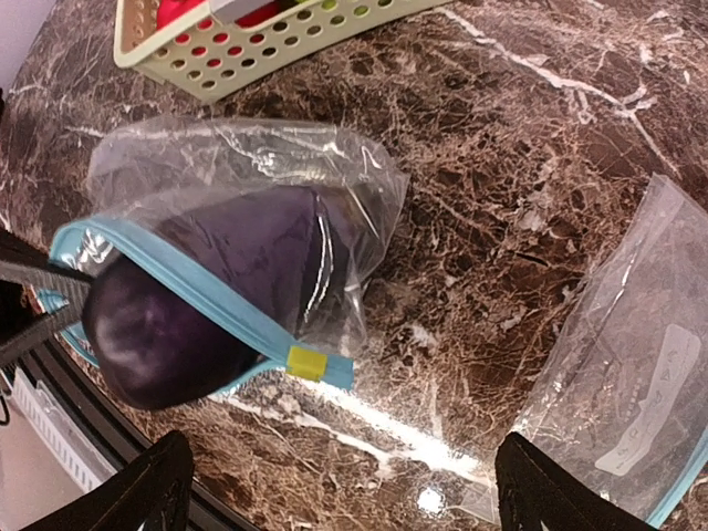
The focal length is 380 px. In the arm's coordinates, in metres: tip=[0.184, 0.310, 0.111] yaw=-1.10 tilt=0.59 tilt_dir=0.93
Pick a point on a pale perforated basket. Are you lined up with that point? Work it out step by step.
Pale perforated basket: pixel (205, 54)
Going straight down, the gripper lands at: (400, 382)
Offset right in the picture ≈ -0.094 m
Offset up in the picture ≈ 0.176 m
Picture right, in the arm's axes = (cos(yaw), sin(yaw)) = (cos(-1.10), sin(-1.10)) = (0.454, -0.891)
Picture up, in the arm's axes = (-sin(yaw), cos(yaw)) = (0.891, 0.454)
Move = offset right × picture right + offset up × picture up = -0.094 × (0.454, -0.891) + 0.176 × (0.891, 0.454) = (0.114, 0.164) m
New position = tip + move = (0.184, 0.310) + (0.114, 0.164) = (0.298, 0.474) m
Length of the move = √(0.114² + 0.164²) = 0.200 m
Lined up (within 0.02 m)? 0.200 ≥ 0.02, so no
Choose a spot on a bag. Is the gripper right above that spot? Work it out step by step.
Bag: pixel (269, 277)
Going straight down, the gripper lands at: (400, 382)
Offset right in the picture ≈ -0.044 m
Offset up in the picture ≈ 0.052 m
Picture right, in the arm's axes = (cos(yaw), sin(yaw)) = (cos(-1.10), sin(-1.10)) = (0.454, -0.891)
Picture up, in the arm's axes = (-sin(yaw), cos(yaw)) = (0.891, 0.454)
Move = offset right × picture right + offset up × picture up = -0.044 × (0.454, -0.891) + 0.052 × (0.891, 0.454) = (0.026, 0.063) m
New position = tip + move = (0.184, 0.310) + (0.026, 0.063) = (0.210, 0.373) m
Length of the move = √(0.026² + 0.063²) = 0.068 m
Lined up (within 0.02 m)? 0.068 ≥ 0.02, so no
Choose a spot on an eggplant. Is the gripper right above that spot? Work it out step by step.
Eggplant: pixel (168, 340)
Going straight down, the gripper lands at: (400, 382)
Offset right in the picture ≈ -0.075 m
Offset up in the picture ≈ 0.027 m
Picture right, in the arm's axes = (cos(yaw), sin(yaw)) = (cos(-1.10), sin(-1.10)) = (0.454, -0.891)
Picture up, in the arm's axes = (-sin(yaw), cos(yaw)) = (0.891, 0.454)
Move = offset right × picture right + offset up × picture up = -0.075 × (0.454, -0.891) + 0.027 × (0.891, 0.454) = (-0.010, 0.079) m
New position = tip + move = (0.184, 0.310) + (-0.010, 0.079) = (0.174, 0.389) m
Length of the move = √((-0.010)² + 0.079²) = 0.080 m
Lined up (within 0.02 m)? 0.080 ≥ 0.02, so no
